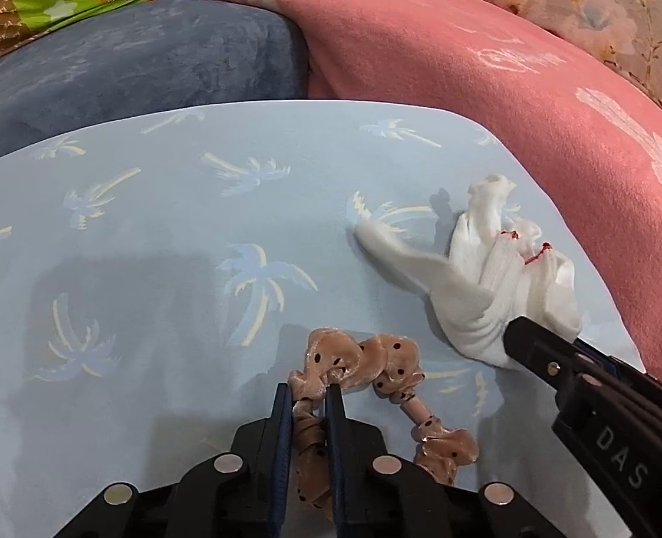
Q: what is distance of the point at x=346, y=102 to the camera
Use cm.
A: Approx. 27.0 centimetres
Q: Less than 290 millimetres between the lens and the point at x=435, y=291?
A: Yep
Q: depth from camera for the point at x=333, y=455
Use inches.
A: Approx. 3.2 inches
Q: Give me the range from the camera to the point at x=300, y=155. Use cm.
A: Approx. 21.7 centimetres
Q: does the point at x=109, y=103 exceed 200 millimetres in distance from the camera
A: Yep
